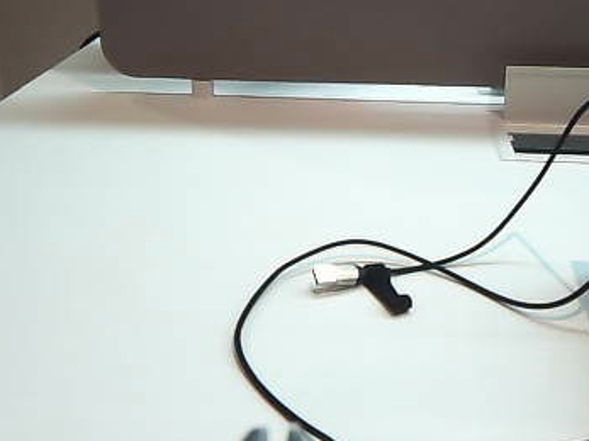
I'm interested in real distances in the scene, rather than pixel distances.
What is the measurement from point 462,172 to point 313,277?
0.706 ft

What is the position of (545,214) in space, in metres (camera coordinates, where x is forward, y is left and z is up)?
(0.570, -0.189, 0.004)

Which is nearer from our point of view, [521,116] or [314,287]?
[314,287]

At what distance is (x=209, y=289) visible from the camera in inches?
19.25

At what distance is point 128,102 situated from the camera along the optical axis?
82.7 cm

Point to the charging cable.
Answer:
(440, 265)

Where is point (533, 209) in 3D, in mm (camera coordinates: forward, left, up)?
(577, -182, 8)

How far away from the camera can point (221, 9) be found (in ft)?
2.587

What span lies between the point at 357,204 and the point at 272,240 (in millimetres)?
84

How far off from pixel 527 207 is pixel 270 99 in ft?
1.141

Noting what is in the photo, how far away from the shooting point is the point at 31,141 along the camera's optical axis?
0.730 m

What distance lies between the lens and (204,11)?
792 millimetres

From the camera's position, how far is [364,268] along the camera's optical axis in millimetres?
492

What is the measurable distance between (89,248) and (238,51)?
0.344 metres

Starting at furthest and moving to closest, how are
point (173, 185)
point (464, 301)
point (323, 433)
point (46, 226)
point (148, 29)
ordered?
point (148, 29) → point (173, 185) → point (46, 226) → point (464, 301) → point (323, 433)

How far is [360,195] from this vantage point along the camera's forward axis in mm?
606

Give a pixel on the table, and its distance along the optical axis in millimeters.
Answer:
(50, 301), 482 millimeters

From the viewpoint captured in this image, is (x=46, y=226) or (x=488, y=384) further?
(x=46, y=226)

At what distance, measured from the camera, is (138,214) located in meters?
0.587
